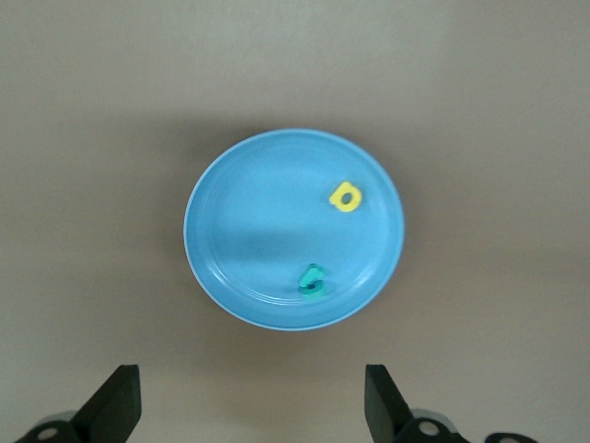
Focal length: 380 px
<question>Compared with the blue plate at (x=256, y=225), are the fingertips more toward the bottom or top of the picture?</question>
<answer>bottom</answer>
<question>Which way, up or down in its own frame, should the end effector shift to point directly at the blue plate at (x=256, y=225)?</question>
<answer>up</answer>
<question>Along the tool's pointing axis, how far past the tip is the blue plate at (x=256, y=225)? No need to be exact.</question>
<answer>8 inches</answer>
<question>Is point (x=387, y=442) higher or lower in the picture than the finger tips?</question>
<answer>lower</answer>
